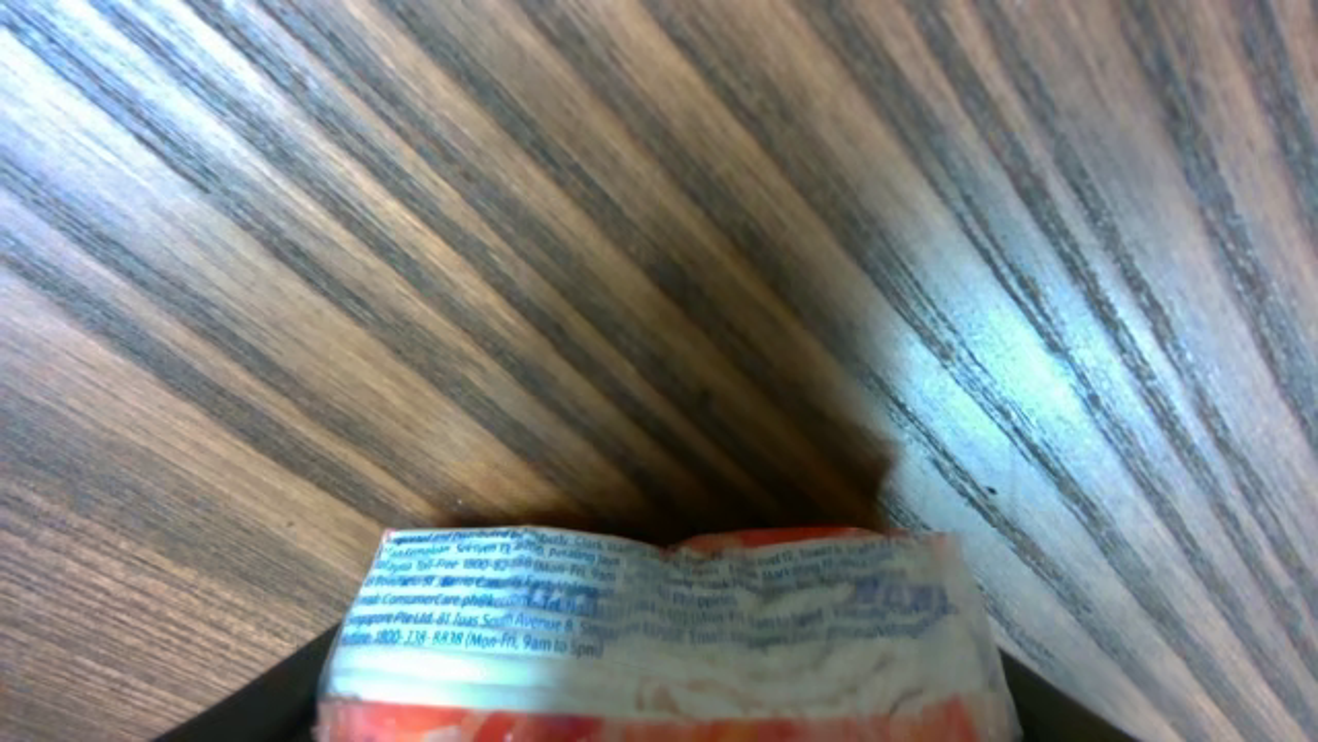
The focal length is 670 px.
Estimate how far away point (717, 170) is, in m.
0.062
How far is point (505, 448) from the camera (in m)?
0.080
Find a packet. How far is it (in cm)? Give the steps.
Position in the image: (557, 635)
Edges: (338, 634), (989, 634)
Span in the image = 989 - 338 = 651 px
Actual span ~ 6.6 cm
Distance = focal length * actual span / span in the image = 670 * 6.6 / 651 = 6.8 cm
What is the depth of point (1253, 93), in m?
0.059
